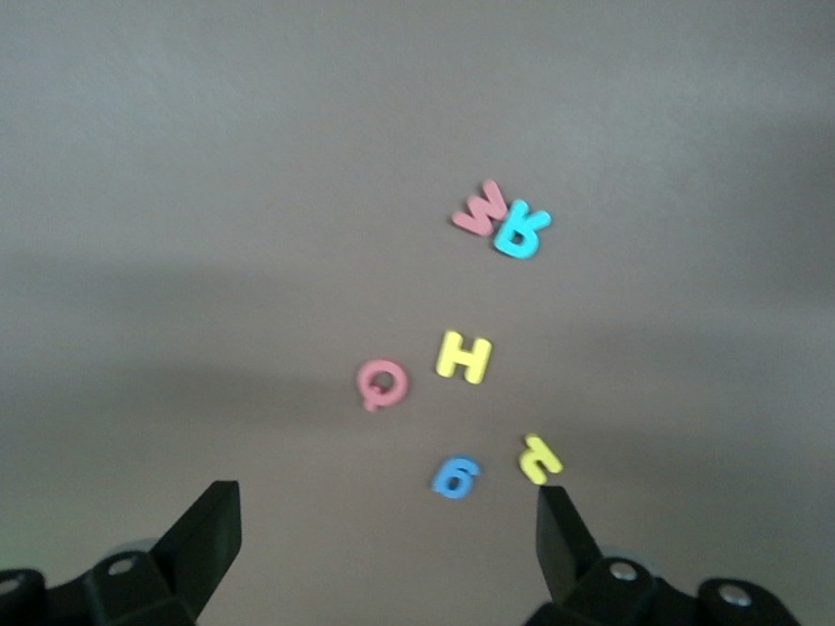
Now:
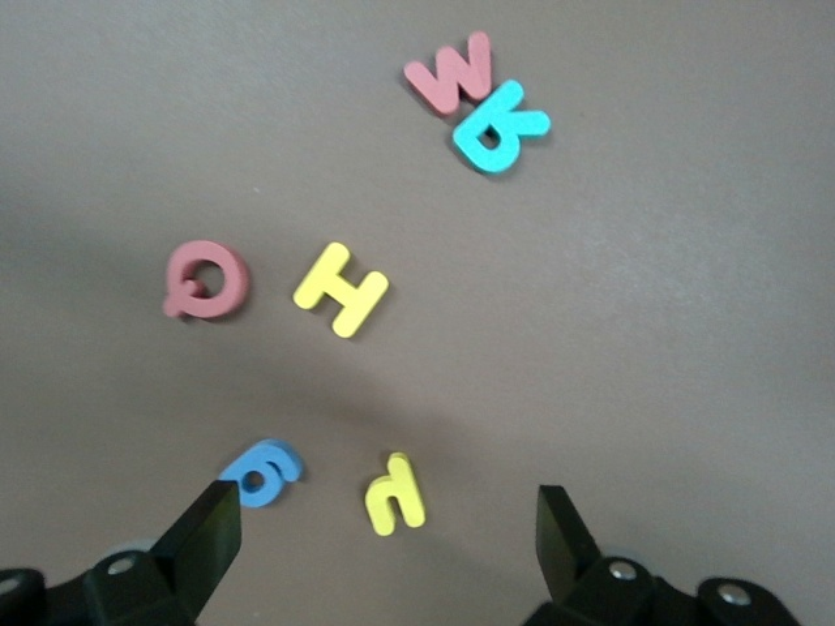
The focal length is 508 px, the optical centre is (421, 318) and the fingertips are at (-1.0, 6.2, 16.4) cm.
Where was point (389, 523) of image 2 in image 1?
[541, 475]
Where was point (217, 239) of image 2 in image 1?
[378, 356]
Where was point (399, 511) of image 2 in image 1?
[544, 467]
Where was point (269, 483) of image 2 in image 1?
[462, 480]
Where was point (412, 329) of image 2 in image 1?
[513, 362]
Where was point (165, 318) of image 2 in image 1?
[367, 412]
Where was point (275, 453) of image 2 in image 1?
[460, 462]
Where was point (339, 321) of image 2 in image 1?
[469, 375]
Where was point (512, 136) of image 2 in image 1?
[530, 232]
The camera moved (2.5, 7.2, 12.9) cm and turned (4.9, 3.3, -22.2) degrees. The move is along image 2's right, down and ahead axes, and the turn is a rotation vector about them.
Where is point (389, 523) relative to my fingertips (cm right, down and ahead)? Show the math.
Match in image 1: (541, 475)
Lens distortion: small
Corrected for the turn = (541, 475) rotated by (-4.9, -3.3, 22.2) degrees = (437, 551)
Disparity in x = 437 − 389 = 48 px
Pixels from centre = 437 − 421 = 16 px
Depth = (focal length × move right − pixels from centre × move ahead) ÷ disparity = (508 × 2.5 − 16 × 12.9) ÷ 48 = (1270 − 206.4) ÷ 48 = 1063.6 ÷ 48 = 22.2 cm
Right of the camera = (x − centre x) × depth ÷ focal length = (389 − 421) × 22.2 ÷ 508 = -1.4 cm
Down from the camera = (y − centre y) × depth ÷ focal length = (523 − 318) × 22.2 ÷ 508 = 9.0 cm
From the fingertips = (right, down, depth) − fingertips = (-1.4, 9.0, 22.2) − (-1.0, 6.2, 16.4) = (-0.4, 2.8, 5.8) cm
Is that point where the fingertips would close? no
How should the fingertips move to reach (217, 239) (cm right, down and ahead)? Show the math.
Match in image 1: (378, 356)
Lens distortion: small
Corrected for the turn = (378, 356) rotated by (-4.9, -3.3, 22.2) degrees = (329, 374)
Disparity in y = 374 − 239 = 135 px
Pixels from centre = 374 − 318 = 56 px
Depth = (focal length × move down − pixels from centre × move ahead) ÷ disparity = (508 × 7.2 − 56 × 12.9) ÷ 135 = (3657.6 − 722.4) ÷ 135 = 2935.2 ÷ 135 = 21.7 cm
Right of the camera = (x − centre x) × depth ÷ focal length = (217 − 421) × 21.7 ÷ 508 = -8.7 cm
Down from the camera = (y − centre y) × depth ÷ focal length = (239 − 318) × 21.7 ÷ 508 = -3.4 cm
From the fingertips = (right, down, depth) − fingertips = (-8.7, -3.4, 21.7) − (-1.0, 6.2, 16.4) = (-7.7, -9.6, 5.3) cm
Is that point where the fingertips would close? no
